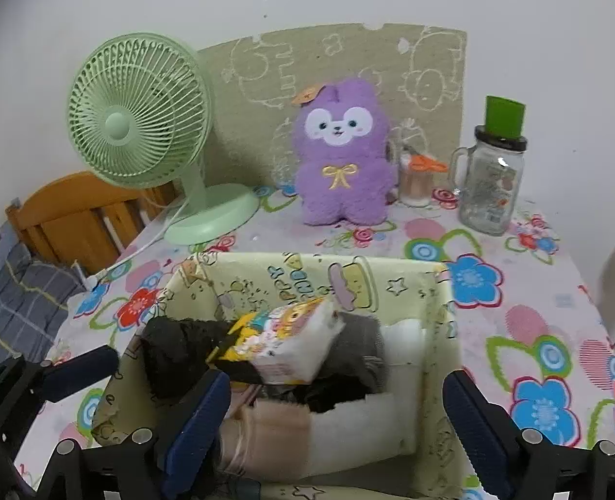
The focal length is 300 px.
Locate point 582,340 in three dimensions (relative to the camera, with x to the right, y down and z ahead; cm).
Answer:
(28.6, 8.3, 20.2)

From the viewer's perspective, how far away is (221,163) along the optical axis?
551 mm

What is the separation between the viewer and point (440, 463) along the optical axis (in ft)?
0.310

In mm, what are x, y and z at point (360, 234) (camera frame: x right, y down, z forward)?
(70, -21, 390)

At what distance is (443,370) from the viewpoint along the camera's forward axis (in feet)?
0.428

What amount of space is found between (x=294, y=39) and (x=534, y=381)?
0.538 meters

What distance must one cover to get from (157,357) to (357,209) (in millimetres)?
306

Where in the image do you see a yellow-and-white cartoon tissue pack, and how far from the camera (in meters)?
(290, 344), 0.137 meters

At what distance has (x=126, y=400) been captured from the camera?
0.141 m

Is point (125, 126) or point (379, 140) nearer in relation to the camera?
point (125, 126)

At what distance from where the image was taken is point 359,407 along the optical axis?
13.8 cm

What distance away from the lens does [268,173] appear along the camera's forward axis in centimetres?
54.5

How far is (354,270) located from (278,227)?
0.249 m

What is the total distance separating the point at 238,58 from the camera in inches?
16.55

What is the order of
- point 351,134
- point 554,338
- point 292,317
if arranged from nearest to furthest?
1. point 292,317
2. point 554,338
3. point 351,134

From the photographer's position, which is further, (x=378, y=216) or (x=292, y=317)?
(x=378, y=216)

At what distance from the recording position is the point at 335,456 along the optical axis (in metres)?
0.118

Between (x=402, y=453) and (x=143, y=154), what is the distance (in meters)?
0.388

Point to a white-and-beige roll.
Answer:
(319, 434)
